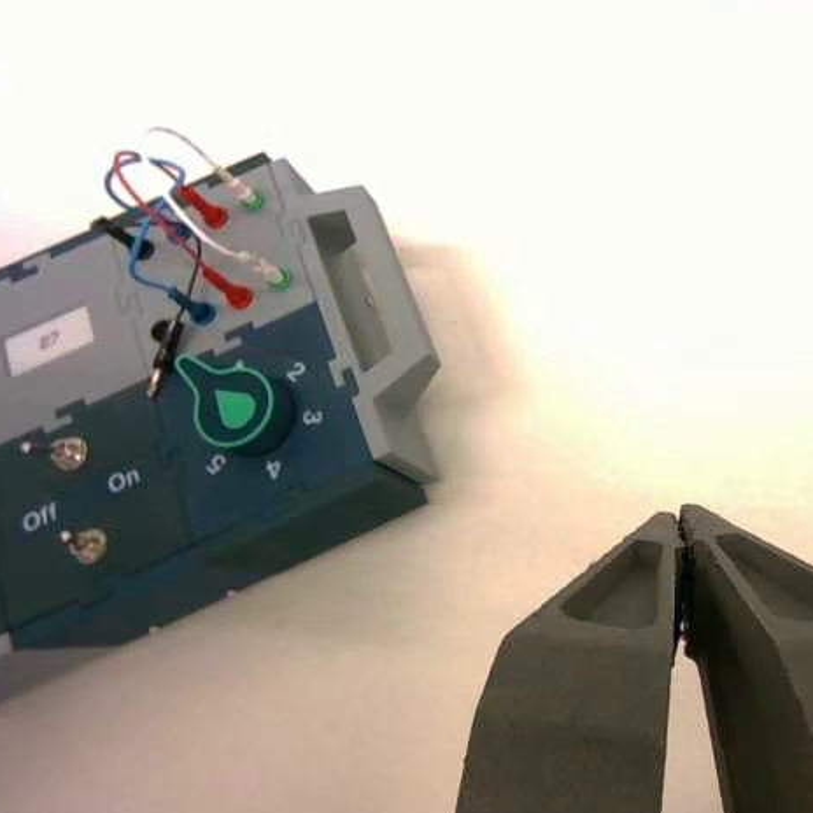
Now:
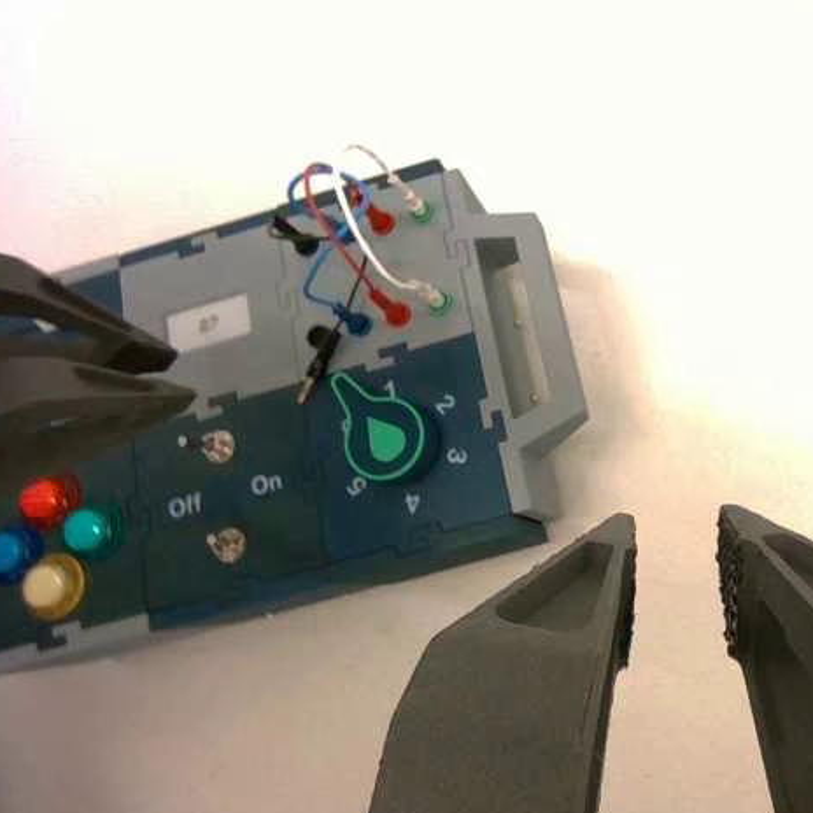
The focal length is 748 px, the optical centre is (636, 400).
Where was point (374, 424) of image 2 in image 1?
[222, 396]
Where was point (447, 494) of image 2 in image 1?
[307, 455]
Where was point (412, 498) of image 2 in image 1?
[273, 465]
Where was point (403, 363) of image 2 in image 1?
[250, 341]
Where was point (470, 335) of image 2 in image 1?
[313, 304]
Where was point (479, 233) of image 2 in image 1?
[310, 211]
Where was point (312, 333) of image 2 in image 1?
[156, 329]
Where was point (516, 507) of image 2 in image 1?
[375, 453]
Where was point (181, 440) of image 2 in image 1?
[26, 452]
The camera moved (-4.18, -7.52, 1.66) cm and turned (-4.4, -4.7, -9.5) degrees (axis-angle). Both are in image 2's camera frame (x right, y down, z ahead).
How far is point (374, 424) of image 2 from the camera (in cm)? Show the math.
Same point in image 1: (222, 396)
Lens distortion: small
Corrected for the turn = (222, 396) rotated by (4.4, 4.7, 9.5) degrees = (307, 279)
Shift in y = 279 - 424 = -145 px
Pixels from centre = 279 - 400 = -121 px
Depth = (focal length * move down - pixels from centre * move ahead) / shift = (748 * (-7.52) - (-121) * 1.66) / (-145) = (-5624.96 - (-200.86)) / (-145) = -5424.1 / (-145) = 37.4 cm
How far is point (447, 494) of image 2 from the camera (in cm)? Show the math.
Same point in image 1: (307, 455)
Lens distortion: small
Corrected for the turn = (307, 455) rotated by (4.4, 4.7, 9.5) degrees = (378, 349)
Shift in y = 349 - 494 = -145 px
Pixels from centre = 349 - 400 = -51 px
Depth = (focal length * move down - pixels from centre * move ahead) / shift = (748 * (-7.52) - (-51) * 1.66) / (-145) = (-5624.96 - (-84.66)) / (-145) = -5540.3 / (-145) = 38.2 cm
